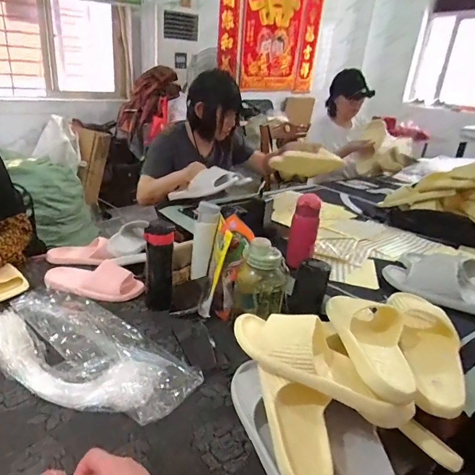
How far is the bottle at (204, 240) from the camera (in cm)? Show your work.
Endpoints: (210, 202), (198, 278)
Actual size ~ 20.8 cm
Size in pixels = sqrt((210 - 198)**2 + (278 - 202)**2) = 77 px
Focal length ~ 380 px
Depth = focal length * actual size / size in pixels = 380 * 20.8 / 77 = 102.6 cm
